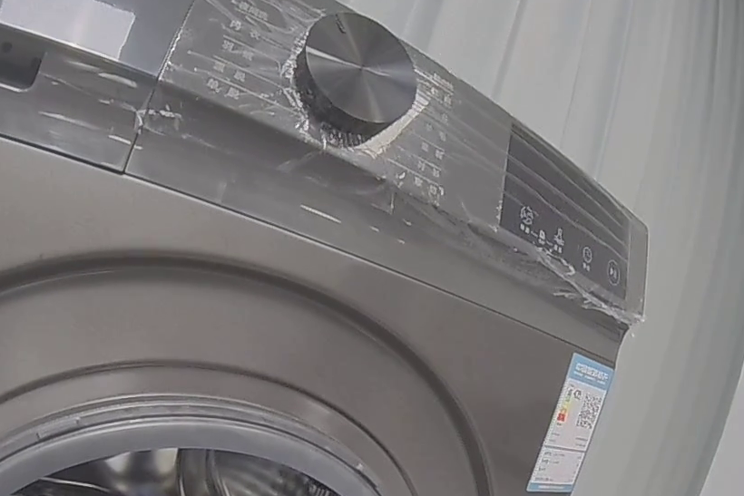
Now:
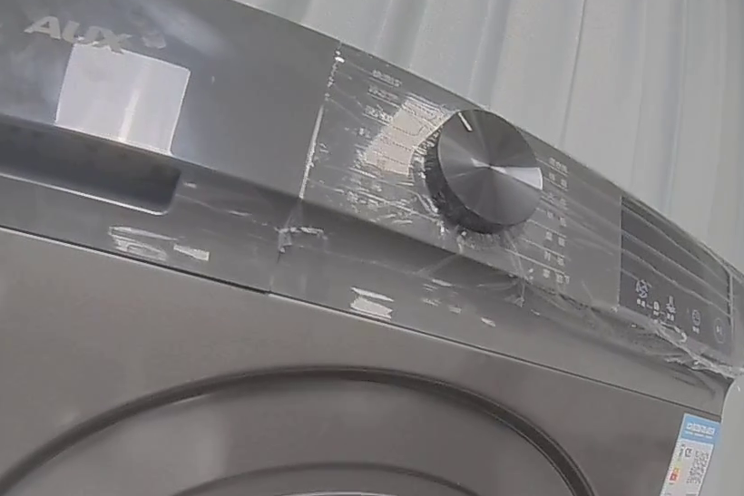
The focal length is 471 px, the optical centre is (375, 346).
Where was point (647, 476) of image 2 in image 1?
[532, 413]
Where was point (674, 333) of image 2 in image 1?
[560, 265]
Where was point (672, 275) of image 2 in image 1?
[562, 207]
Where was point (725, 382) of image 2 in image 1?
[619, 327]
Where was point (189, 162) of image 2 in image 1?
[54, 41]
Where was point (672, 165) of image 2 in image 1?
[604, 141]
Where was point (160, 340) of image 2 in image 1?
[15, 216]
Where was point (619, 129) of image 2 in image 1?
[552, 99]
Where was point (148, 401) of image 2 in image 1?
[1, 279]
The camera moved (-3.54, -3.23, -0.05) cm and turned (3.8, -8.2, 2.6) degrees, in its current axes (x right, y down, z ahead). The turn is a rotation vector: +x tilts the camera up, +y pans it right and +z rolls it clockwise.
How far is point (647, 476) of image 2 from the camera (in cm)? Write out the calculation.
Same point in image 1: (532, 413)
Lens distortion: too large to triangulate
Estimated depth ≈ 30.3 cm
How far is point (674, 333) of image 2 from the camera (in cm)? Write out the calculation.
Same point in image 1: (560, 265)
Lens distortion: too large to triangulate
Estimated depth ≈ 28.0 cm
